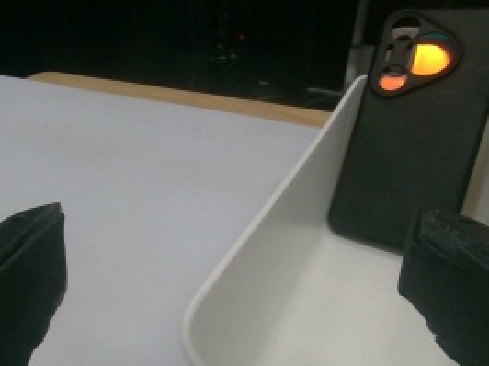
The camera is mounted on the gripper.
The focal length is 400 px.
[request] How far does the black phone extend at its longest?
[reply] 6 inches
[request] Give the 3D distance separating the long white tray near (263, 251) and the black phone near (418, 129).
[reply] 6 inches
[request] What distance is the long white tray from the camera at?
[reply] 7 inches
